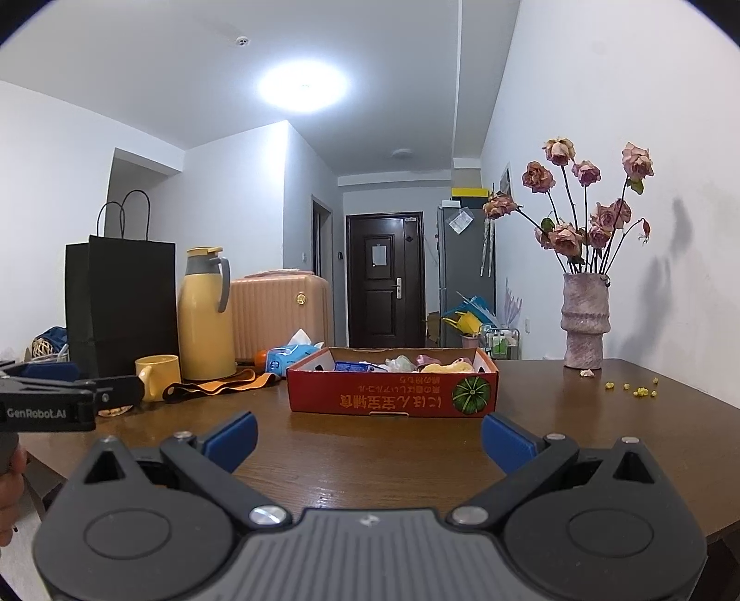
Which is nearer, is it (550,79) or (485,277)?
(550,79)

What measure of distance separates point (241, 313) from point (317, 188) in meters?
3.57

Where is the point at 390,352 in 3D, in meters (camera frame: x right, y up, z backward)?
(0.040, -0.038, -0.719)

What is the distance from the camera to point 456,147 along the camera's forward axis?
339.7cm

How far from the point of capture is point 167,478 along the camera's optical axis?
74mm

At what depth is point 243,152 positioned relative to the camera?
3.03 meters

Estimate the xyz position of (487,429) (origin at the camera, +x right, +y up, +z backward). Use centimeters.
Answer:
(4.5, -3.7, -12.5)

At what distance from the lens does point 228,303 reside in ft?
2.55

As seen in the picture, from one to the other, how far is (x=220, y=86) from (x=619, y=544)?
323.3 cm

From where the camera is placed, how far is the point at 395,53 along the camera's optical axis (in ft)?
6.26

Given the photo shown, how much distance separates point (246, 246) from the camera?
3.10m

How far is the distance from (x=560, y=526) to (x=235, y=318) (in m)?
0.94

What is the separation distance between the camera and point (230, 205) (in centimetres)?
309.7

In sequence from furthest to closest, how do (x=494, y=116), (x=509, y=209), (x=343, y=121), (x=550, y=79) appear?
(x=343, y=121) → (x=494, y=116) → (x=550, y=79) → (x=509, y=209)

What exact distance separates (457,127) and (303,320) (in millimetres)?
3054

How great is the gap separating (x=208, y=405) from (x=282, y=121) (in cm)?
334.8

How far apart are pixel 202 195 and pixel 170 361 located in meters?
3.30

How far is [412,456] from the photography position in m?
0.38

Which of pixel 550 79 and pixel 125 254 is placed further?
pixel 550 79

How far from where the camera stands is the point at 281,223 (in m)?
3.04

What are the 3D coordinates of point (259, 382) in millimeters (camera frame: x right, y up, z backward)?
(-239, -105, -704)

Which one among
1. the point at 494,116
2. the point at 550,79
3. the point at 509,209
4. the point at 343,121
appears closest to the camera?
the point at 509,209

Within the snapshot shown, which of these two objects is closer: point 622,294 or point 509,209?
point 509,209
